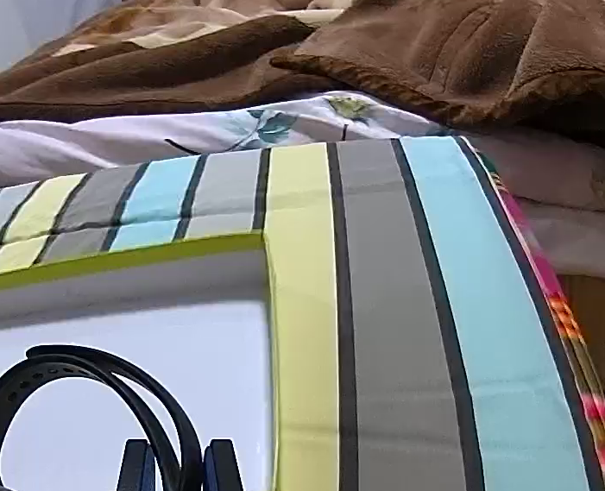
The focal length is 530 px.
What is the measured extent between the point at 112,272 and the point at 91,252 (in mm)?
68

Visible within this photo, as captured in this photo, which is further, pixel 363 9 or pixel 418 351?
pixel 363 9

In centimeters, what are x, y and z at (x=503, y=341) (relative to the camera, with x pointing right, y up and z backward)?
(9.7, -4.1, -23.7)

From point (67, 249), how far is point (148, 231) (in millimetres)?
59

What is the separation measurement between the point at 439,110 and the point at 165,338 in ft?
1.237

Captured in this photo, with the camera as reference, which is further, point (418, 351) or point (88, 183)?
point (88, 183)

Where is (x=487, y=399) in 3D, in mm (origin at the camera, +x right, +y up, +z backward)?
(83, -63, -214)

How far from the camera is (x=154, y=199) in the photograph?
37.3 centimetres

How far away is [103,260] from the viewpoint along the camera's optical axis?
27.7cm

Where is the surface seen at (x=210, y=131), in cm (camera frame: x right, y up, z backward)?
(-9.4, 12.3, -55.5)

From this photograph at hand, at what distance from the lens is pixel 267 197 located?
359 millimetres

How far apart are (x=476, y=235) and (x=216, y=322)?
0.158 m

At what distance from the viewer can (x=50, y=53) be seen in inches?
34.25

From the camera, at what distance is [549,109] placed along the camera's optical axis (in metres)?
0.449

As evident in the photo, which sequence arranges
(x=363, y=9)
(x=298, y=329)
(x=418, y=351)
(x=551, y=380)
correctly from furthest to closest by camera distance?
(x=363, y=9) → (x=298, y=329) → (x=418, y=351) → (x=551, y=380)

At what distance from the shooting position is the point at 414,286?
0.278m

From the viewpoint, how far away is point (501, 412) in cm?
20.8

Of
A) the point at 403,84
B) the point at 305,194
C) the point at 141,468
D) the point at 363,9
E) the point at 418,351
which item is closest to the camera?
the point at 141,468

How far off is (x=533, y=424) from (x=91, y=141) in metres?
0.557

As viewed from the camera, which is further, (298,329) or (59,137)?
(59,137)

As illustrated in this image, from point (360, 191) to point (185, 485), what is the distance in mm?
273

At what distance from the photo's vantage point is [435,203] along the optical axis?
335mm

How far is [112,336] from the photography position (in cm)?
26.7
